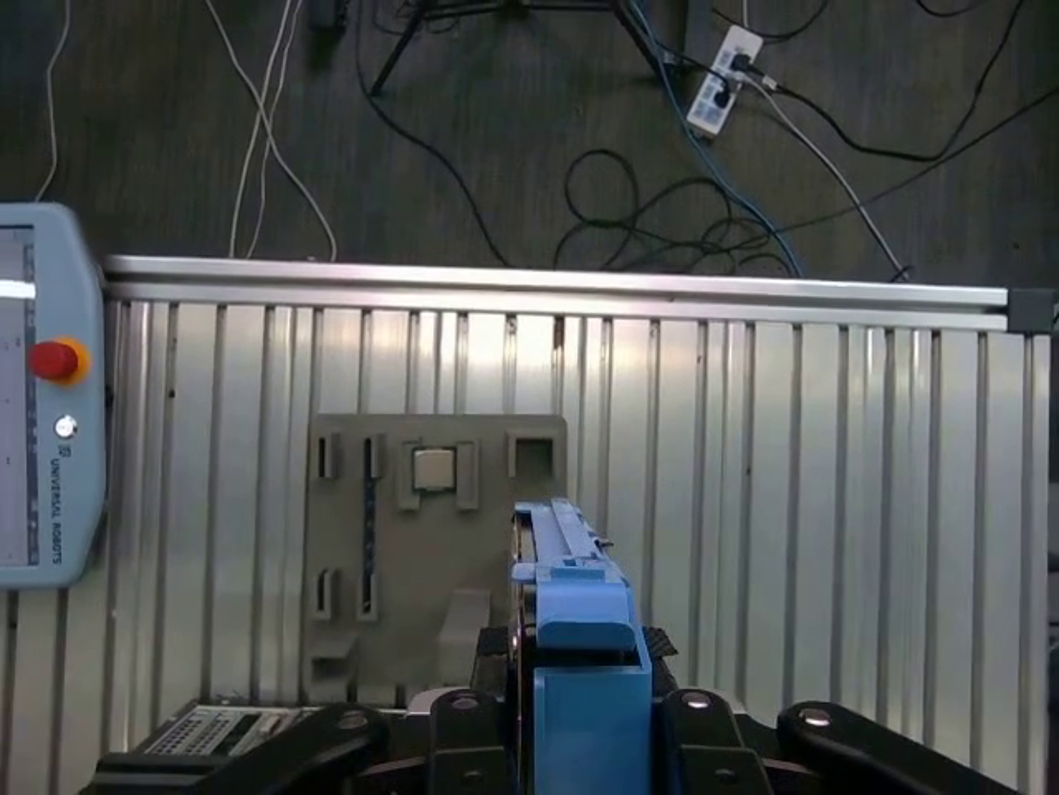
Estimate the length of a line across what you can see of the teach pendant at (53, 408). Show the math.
Actual span: about 29.3 cm
Edges: (53, 204), (53, 587)
Span in the image = 587 - 204 = 383 px
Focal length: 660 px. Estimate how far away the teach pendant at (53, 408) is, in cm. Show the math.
Depth = focal length * actual span / span in the image = 660 * 29.3 / 383 = 50.5 cm
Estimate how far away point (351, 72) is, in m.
1.39
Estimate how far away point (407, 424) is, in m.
0.53
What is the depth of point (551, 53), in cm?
139.8
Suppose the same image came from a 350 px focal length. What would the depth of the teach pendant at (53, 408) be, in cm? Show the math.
Depth = focal length * actual span / span in the image = 350 * 29.3 / 383 = 26.8 cm
